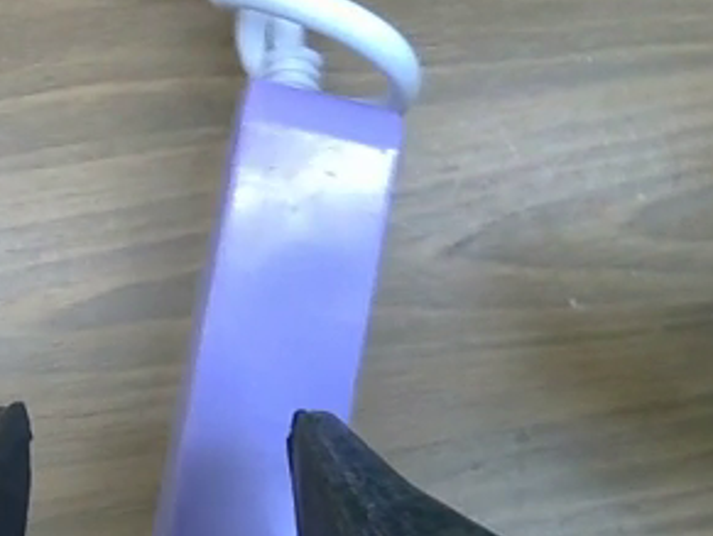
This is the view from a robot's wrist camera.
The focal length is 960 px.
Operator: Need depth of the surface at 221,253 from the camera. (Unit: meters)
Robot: 0.181
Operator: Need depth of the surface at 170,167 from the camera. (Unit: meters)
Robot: 0.228
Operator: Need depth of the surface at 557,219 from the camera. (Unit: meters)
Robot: 0.246
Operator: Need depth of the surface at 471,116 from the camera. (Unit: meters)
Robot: 0.244
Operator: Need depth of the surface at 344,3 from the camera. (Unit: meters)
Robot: 0.192
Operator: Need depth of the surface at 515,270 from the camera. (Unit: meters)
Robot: 0.243
